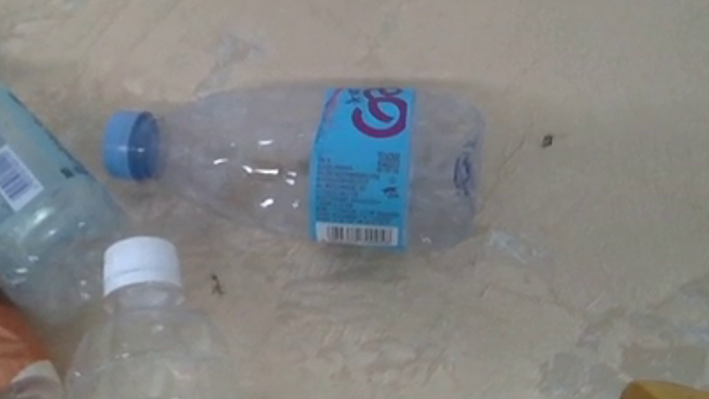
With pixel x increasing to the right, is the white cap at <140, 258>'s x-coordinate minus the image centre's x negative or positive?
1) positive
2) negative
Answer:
2
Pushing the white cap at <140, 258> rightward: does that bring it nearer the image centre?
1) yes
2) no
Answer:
1
